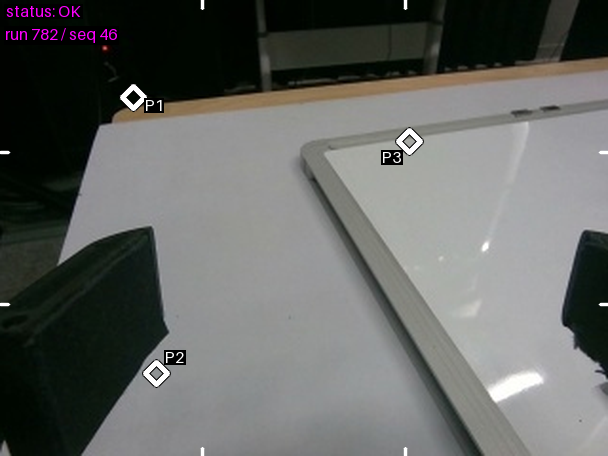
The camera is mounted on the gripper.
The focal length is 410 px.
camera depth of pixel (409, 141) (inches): 13.4
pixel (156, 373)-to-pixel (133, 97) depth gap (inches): 69.0
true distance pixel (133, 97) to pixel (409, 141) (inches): 74.8
